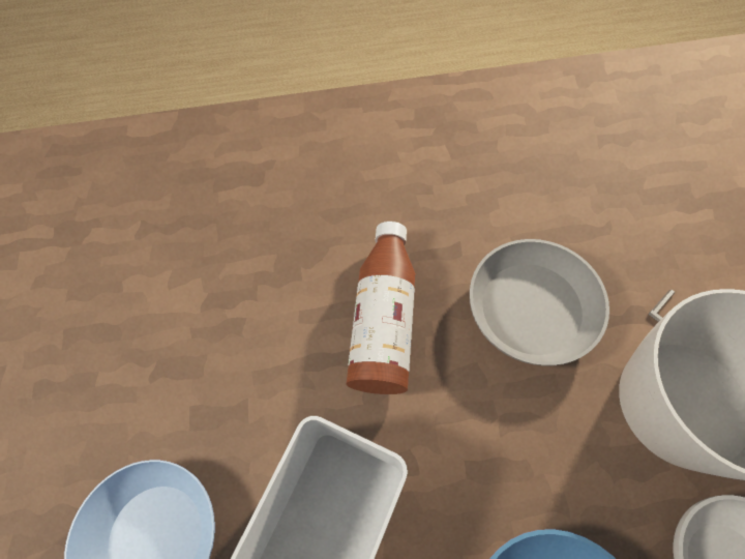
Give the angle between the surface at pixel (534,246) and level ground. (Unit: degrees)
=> Approximately 69°.
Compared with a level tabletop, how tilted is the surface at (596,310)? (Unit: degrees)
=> Approximately 61°.
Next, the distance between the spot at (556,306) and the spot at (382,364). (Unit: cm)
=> Approximately 18.3 centimetres.
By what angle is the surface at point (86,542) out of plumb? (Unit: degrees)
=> Approximately 37°.
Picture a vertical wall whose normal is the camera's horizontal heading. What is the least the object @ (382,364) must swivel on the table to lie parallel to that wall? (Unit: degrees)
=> Approximately 84°.
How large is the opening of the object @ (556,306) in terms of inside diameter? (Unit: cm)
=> Approximately 11.8 centimetres.
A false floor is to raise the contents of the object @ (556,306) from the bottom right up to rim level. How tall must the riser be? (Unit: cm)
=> Approximately 2.3 centimetres.
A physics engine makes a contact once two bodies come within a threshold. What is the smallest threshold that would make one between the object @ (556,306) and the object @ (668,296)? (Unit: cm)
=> Approximately 5.3 centimetres.
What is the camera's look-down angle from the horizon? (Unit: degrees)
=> Approximately 64°.
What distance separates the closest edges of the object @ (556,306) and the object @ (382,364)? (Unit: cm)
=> Approximately 5.1 centimetres.
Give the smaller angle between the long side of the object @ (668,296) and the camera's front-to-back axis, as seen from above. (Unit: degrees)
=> Approximately 50°.
